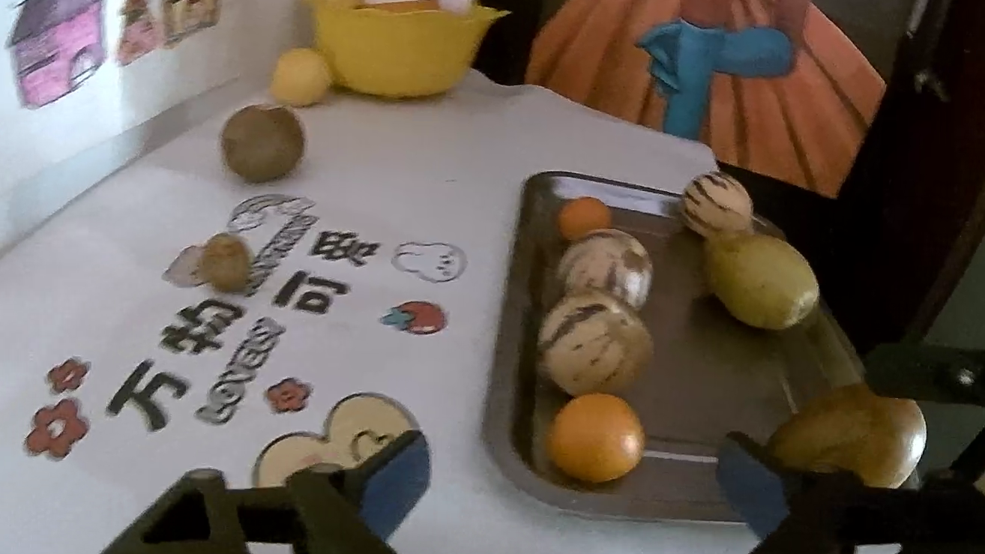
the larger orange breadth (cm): 3.5
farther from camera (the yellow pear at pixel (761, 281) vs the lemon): lemon
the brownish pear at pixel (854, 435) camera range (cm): 19.7
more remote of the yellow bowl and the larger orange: yellow bowl
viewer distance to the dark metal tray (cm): 22.3
